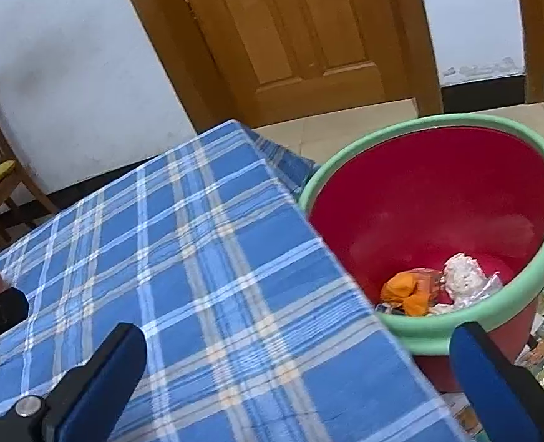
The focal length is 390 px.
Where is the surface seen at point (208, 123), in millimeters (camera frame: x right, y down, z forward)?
(-265, -399, 1525)

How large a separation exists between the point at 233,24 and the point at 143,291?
1435 mm

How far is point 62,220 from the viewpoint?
0.498m

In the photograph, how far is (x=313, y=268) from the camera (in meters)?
0.267

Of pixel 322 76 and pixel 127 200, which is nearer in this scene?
pixel 127 200

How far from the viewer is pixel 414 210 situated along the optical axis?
44.4 cm

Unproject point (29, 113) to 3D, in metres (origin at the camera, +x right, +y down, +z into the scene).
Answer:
(-1.214, -0.524, 1.578)

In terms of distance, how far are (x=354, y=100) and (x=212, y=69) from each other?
0.634 m

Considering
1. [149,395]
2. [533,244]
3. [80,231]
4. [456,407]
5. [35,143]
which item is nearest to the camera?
[149,395]

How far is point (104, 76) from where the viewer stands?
4.660 ft

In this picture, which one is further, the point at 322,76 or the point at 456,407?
the point at 322,76

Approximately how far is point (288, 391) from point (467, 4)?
1331mm

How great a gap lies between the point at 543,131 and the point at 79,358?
1.416 m

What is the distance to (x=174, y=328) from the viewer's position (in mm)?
270

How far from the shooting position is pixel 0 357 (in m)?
0.319

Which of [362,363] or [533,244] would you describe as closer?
[362,363]

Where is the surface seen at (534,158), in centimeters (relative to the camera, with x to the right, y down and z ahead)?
(23.3, -5.6, 28.0)

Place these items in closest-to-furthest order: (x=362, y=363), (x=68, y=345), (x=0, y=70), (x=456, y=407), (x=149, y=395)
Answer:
(x=362, y=363) < (x=149, y=395) < (x=68, y=345) < (x=456, y=407) < (x=0, y=70)

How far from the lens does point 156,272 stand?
32.7 centimetres

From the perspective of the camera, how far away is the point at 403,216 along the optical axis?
0.448m

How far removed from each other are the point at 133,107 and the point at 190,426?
60.70 inches

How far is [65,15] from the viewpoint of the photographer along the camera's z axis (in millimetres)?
1236

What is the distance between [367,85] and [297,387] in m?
1.529
